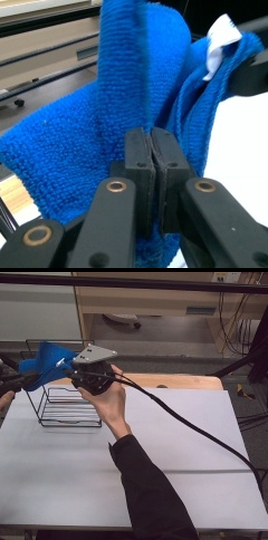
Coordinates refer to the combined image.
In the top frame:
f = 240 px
> Depth to the point at (x=185, y=210), please.
[a] 71 mm [b] 33 mm
[a] 71 mm
> I'm checking: the cloth @ (x=69, y=139) further than 60 mm from the camera?
[a] No [b] Yes
[b] Yes
> Between the cloth @ (x=69, y=139) and the point at (x=173, y=202), what's the distance?
[a] 71 mm [b] 18 mm [c] 45 mm [d] 29 mm
[a] 71 mm
> How far is the point at (x=68, y=170) from where the picture was taken?
[a] 260 mm [b] 124 mm
[b] 124 mm
> Quick one: depth of the point at (x=247, y=50)?
[a] 129 mm [b] 70 mm
[a] 129 mm
